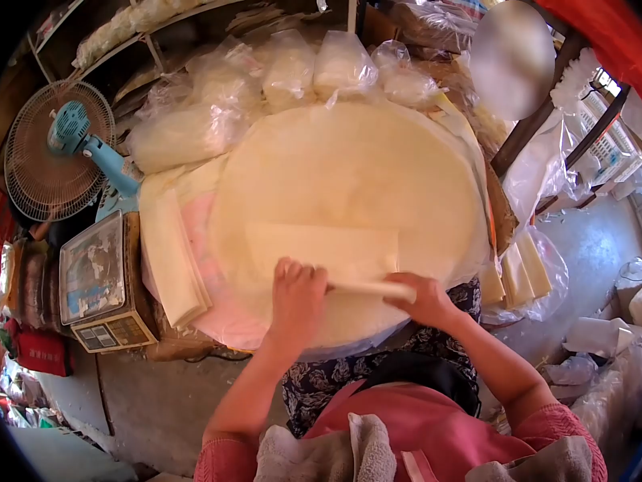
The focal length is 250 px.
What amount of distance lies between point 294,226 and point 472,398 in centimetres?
49.7

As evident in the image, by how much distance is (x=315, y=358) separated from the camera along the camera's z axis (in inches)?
18.63

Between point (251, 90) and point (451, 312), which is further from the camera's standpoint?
point (251, 90)

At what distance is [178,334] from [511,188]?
0.81 meters

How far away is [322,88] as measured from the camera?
0.61 metres

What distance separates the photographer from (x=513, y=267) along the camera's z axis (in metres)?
0.70

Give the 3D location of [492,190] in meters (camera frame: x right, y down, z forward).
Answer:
(0.385, -0.117, 0.453)

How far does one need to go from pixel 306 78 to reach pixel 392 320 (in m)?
0.61

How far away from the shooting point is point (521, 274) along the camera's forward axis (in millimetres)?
682

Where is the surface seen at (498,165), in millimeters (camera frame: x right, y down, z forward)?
(428, -187, 469)

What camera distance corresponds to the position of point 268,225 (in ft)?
1.56

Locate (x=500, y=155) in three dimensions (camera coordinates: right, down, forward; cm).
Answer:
(42.8, -21.0, 45.7)

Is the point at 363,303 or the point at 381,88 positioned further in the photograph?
the point at 381,88

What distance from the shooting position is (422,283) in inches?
13.69

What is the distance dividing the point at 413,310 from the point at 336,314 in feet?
0.42

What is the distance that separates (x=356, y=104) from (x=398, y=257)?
0.42 m

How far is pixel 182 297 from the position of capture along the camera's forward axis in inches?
15.03

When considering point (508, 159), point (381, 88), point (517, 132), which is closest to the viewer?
point (517, 132)

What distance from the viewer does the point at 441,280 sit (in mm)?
449

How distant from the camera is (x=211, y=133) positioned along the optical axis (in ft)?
1.67

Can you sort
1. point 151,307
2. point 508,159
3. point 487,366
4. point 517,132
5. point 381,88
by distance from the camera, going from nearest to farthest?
point 487,366, point 517,132, point 508,159, point 151,307, point 381,88

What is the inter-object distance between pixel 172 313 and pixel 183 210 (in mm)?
242

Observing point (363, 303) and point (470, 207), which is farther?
point (470, 207)
